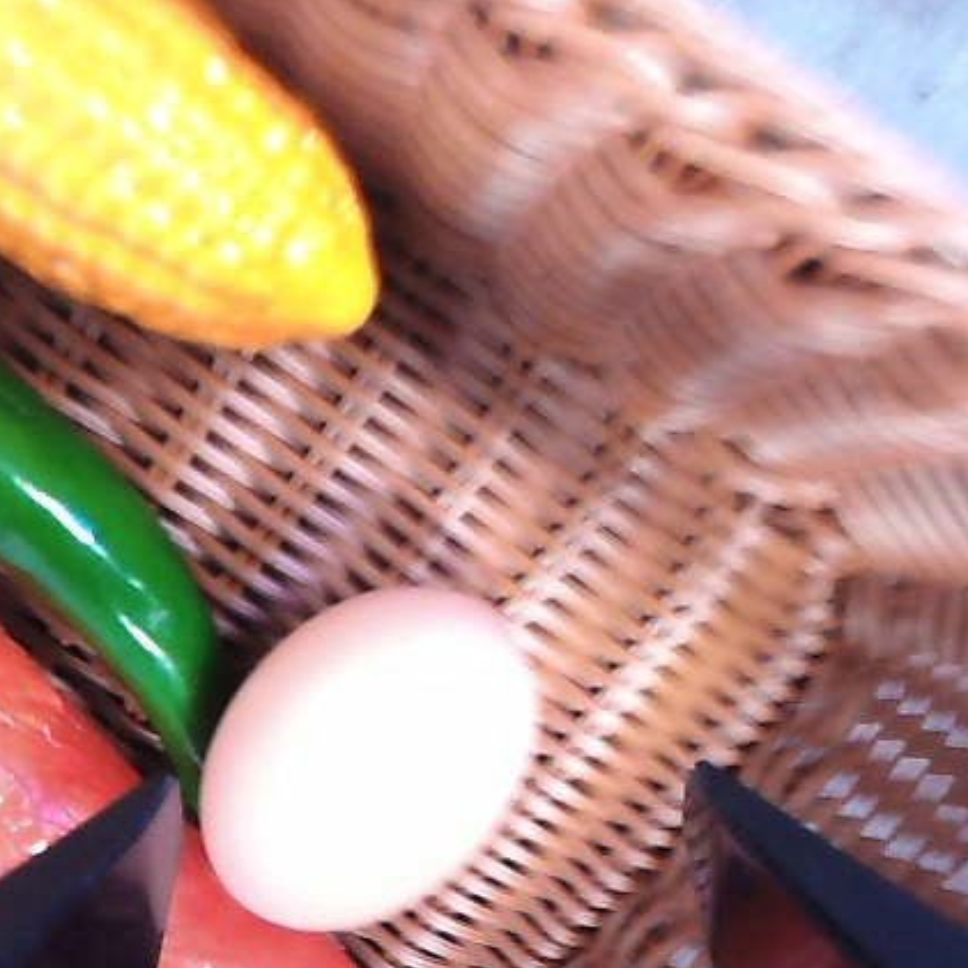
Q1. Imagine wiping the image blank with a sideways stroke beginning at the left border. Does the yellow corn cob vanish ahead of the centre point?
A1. Yes

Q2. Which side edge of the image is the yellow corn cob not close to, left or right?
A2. Right

